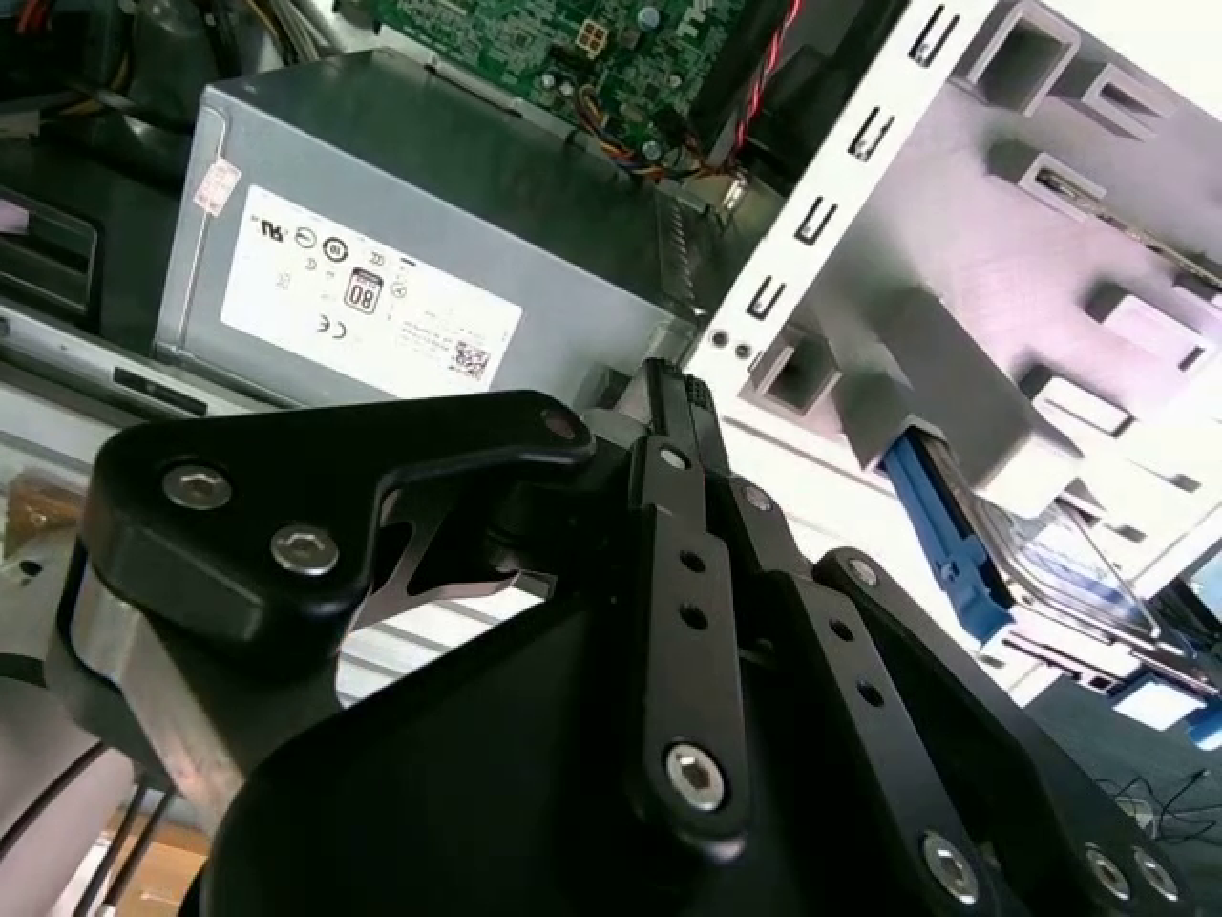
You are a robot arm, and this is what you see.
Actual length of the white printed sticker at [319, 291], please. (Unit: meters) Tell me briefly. Roughly 0.077 meters at its longest.
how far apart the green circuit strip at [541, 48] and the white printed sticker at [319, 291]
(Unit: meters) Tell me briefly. It's about 0.156 meters.
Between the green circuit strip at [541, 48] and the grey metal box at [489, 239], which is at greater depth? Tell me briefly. I think the green circuit strip.
